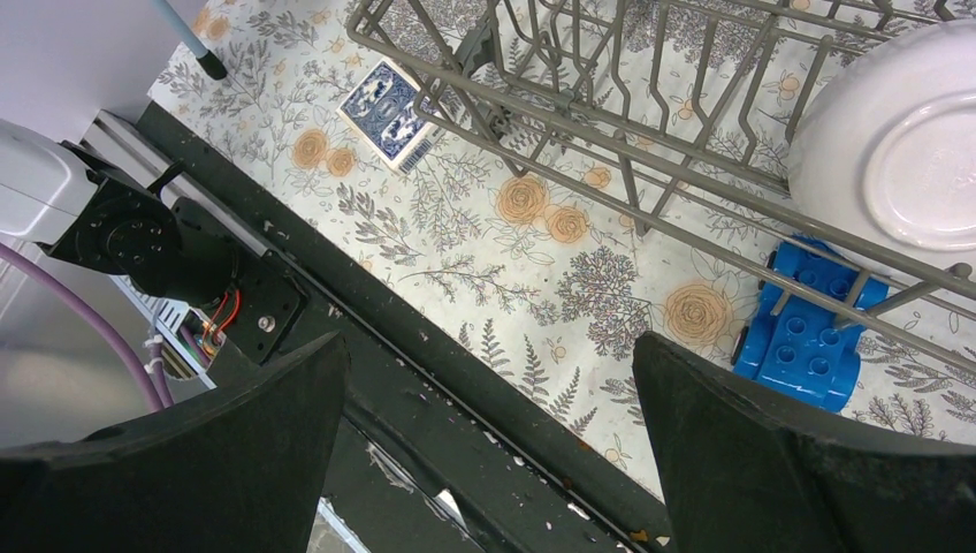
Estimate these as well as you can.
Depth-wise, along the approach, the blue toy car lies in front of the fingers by 2 inches.
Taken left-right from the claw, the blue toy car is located 6 inches right.
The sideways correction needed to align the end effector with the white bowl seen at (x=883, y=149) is 6 inches right.
